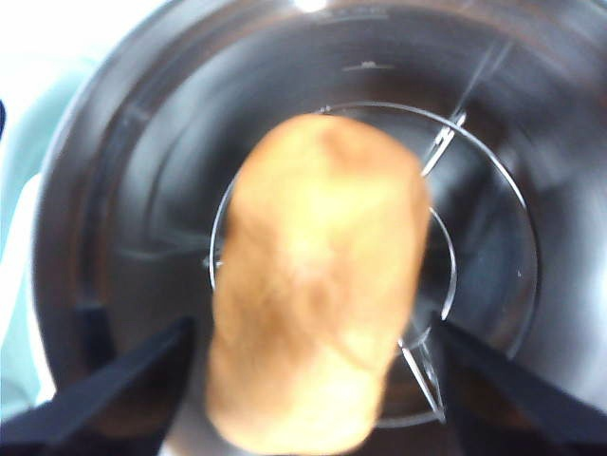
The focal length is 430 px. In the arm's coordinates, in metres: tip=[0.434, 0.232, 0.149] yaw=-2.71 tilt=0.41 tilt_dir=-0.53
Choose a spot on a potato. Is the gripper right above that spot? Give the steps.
Potato: at (317, 281)
Where the gripper would land: (314, 329)
Offset right in the image ≈ 0.007 m
Offset up in the image ≈ 0.019 m
Image right, in the arm's axes = (cos(yaw), sin(yaw)) = (cos(-2.71), sin(-2.71)) = (-0.908, -0.418)
Image up, in the arm's axes = (-sin(yaw), cos(yaw)) = (0.418, -0.908)
Move = offset right × image right + offset up × image up = 0.007 × (-0.908, -0.418) + 0.019 × (0.418, -0.908) = (0.002, -0.020) m
Target = tip + move = (0.434, 0.232) + (0.002, -0.020) = (0.436, 0.212) m
Distance to move = √(0.002² + (-0.020)²) = 0.02010 m
Lined up (within 0.02 m)? 0.02010 ≥ 0.02, so no
